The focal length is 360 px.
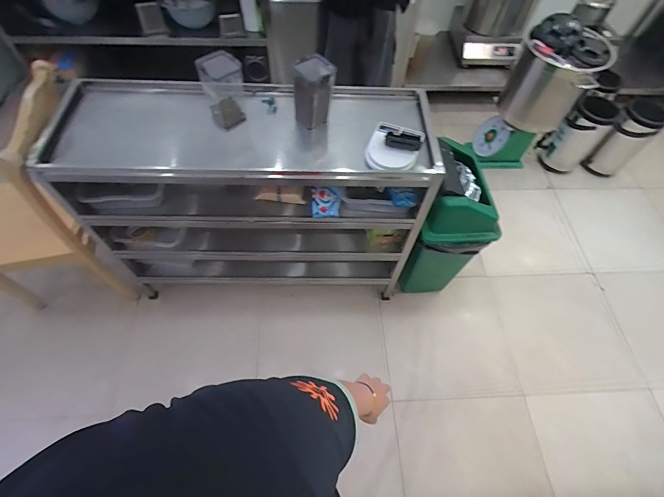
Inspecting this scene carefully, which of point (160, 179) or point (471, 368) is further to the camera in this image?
point (471, 368)

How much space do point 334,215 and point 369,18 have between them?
1.042 metres

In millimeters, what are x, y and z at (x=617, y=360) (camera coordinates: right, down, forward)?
(1309, 512, 1630)

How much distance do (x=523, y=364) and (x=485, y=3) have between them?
7.290 feet

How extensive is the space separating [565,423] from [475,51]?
228.6 centimetres

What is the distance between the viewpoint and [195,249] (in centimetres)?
151.4

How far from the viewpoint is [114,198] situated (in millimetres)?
1155

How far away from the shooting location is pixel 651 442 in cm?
146.8

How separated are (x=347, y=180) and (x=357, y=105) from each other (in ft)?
0.870

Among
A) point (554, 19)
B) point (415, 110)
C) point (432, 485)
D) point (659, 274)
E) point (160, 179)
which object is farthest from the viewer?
point (659, 274)

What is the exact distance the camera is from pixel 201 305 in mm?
1807

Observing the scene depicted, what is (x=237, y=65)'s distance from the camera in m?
1.050

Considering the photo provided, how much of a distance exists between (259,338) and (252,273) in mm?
420

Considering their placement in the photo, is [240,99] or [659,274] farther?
[659,274]

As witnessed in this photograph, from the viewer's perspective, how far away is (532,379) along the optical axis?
1.658 metres

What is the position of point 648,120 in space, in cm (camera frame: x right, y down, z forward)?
(175.6, -71.4, 197.7)

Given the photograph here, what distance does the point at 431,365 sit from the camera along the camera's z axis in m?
1.762

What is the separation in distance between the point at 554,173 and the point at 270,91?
6.431 feet

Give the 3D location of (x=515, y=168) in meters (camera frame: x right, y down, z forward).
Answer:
(1.196, -0.524, 2.324)

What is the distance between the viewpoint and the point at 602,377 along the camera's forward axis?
159.0cm

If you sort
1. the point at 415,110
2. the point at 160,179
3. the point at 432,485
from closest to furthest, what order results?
the point at 160,179, the point at 415,110, the point at 432,485

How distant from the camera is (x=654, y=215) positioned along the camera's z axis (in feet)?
7.038

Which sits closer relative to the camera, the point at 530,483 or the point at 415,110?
the point at 415,110
